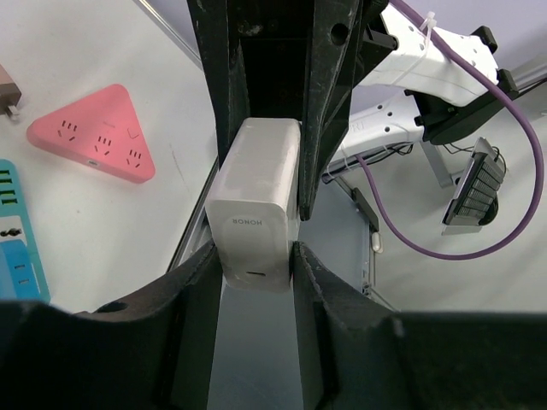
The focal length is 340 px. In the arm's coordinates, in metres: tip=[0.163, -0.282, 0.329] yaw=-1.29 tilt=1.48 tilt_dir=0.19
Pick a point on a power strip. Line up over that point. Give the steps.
Power strip: pixel (20, 260)
Where the gripper would land: (42, 338)
Offset right in the picture ≈ -0.056 m
Offset up in the picture ≈ 0.042 m
Picture right, in the arm's axes = (cos(yaw), sin(yaw)) = (cos(-1.29), sin(-1.29)) = (0.277, -0.961)
Picture up, in the arm's axes = (-sin(yaw), cos(yaw)) = (0.961, 0.277)
Move = offset right × picture right + offset up × picture up = -0.056 × (0.277, -0.961) + 0.042 × (0.961, 0.277) = (0.025, 0.065) m
New position = tip + move = (0.163, -0.282) + (0.025, 0.065) = (0.188, -0.217) m
Distance to move = √(0.025² + 0.065²) = 0.070 m
Lined up before the move (within 0.02 m)? 0.070 ≥ 0.02, so no
